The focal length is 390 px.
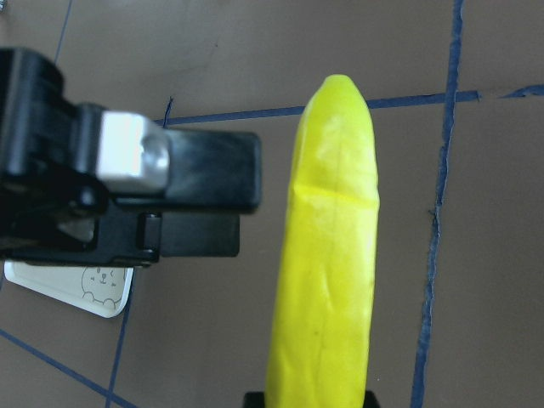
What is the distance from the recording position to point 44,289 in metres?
0.68

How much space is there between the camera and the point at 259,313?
0.44 m

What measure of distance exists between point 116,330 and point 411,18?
1.792 ft

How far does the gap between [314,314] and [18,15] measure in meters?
1.24

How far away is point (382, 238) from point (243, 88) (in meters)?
0.27

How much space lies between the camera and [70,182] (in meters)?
0.10

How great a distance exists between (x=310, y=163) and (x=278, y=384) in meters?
0.07

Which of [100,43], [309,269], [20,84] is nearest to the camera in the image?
[20,84]

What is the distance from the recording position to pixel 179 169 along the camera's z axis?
113mm

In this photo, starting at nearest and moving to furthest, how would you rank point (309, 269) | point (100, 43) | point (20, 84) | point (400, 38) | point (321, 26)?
point (20, 84) < point (309, 269) < point (400, 38) < point (321, 26) < point (100, 43)

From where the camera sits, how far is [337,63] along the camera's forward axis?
44.6 cm

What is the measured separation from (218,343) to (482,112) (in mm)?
367

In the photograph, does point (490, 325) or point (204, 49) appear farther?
point (204, 49)

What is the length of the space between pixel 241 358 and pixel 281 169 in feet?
0.72

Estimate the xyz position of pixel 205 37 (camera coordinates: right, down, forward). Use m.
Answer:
(-0.100, -0.244, 0.582)

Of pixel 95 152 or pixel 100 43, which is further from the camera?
pixel 100 43

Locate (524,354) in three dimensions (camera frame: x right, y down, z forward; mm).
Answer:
(193, 117, 300)

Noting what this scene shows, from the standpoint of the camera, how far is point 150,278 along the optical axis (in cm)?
54.5

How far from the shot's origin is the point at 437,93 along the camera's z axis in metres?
0.38

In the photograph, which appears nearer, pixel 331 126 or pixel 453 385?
pixel 331 126

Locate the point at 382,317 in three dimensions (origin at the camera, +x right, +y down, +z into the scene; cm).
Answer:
(10.1, 10.6, 36.4)

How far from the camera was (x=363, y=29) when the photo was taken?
17.14 inches

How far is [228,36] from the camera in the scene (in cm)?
55.5
